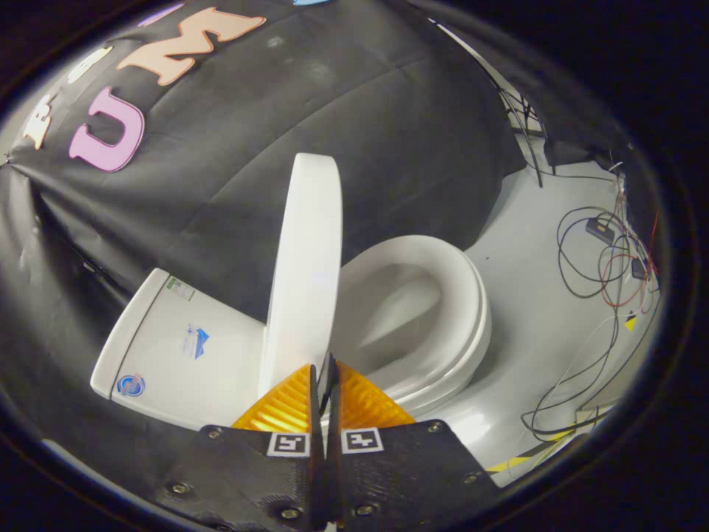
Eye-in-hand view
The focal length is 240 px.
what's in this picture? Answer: A wrist or hand-held gripper view of a white toilet with its lid up, in front of black sheeting with colourful letters, with loose cables on the floor to the right.
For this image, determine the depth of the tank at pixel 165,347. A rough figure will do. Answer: 30 cm
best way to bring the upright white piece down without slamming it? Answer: Push it from behind near its free edge, then support it and lower it slowly.
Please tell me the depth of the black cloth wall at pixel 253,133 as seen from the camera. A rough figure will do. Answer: 44 cm
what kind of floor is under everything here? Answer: It's a smooth light grey floor.
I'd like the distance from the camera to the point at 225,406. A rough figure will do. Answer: 32 cm
